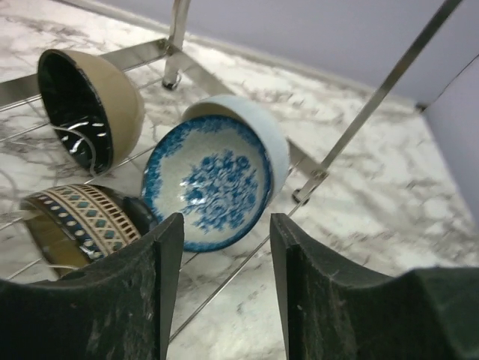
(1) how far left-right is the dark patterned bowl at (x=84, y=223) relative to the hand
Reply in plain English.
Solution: From here, 0.079 meters left.
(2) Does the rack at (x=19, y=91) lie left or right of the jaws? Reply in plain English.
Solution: Looks like left.
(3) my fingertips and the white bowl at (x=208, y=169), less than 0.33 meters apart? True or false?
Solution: true
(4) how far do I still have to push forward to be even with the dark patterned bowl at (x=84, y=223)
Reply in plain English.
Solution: Looks like 0.005 meters.
